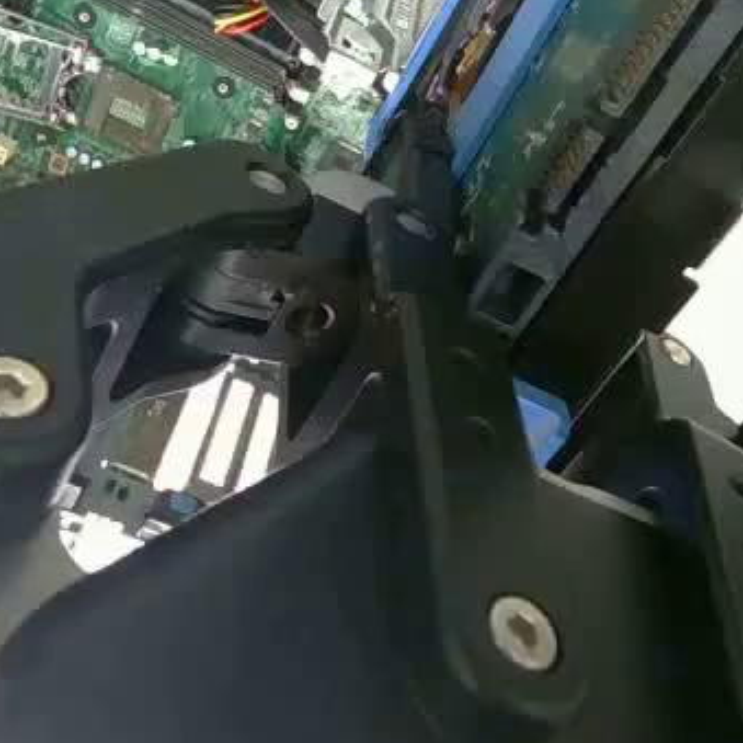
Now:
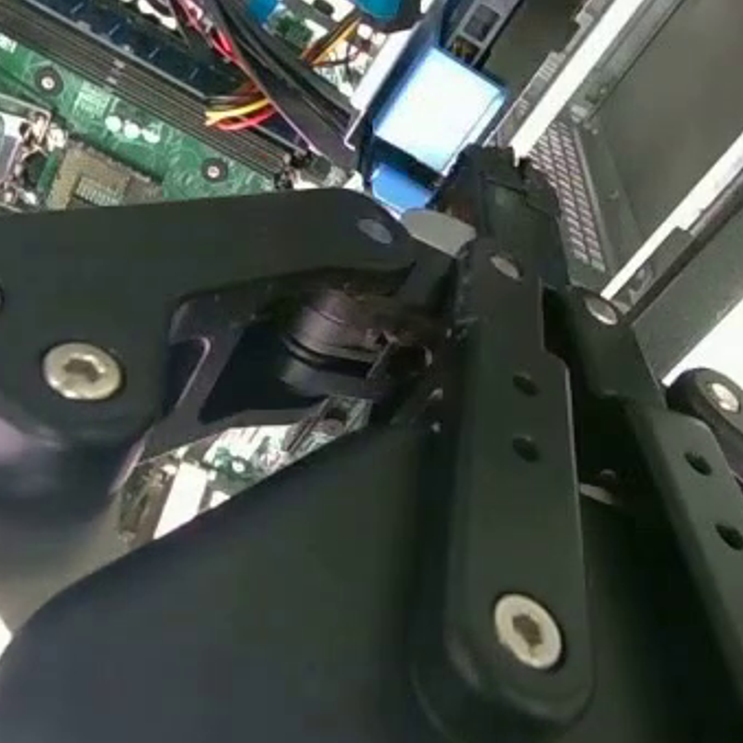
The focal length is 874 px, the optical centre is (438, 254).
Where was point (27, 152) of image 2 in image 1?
[68, 76]
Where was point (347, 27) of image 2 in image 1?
out of view
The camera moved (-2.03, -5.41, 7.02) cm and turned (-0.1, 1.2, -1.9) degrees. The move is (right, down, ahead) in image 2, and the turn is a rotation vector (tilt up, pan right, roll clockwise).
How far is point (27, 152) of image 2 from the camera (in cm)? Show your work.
Same point in image 1: (68, 76)
Lens distortion: small
With the camera's turn undone = (68, 76) rotated by (0.1, -1.2, 1.9) degrees = (52, 60)
Shift in y = 60 - 152 = -92 px
Pixels from centre = 60 - 254 = -194 px
Depth = (focal length * move down - pixels from centre * move ahead) / shift = (874 * (-5.41) - (-194) * 7.02) / (-92) = (-4728.34 - (-1361.88)) / (-92) = -3366.46 / (-92) = 36.6 cm
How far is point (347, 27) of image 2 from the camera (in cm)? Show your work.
Same point in image 1: out of view, so can't triangulate
Depth by eye ≈ 29.2 cm
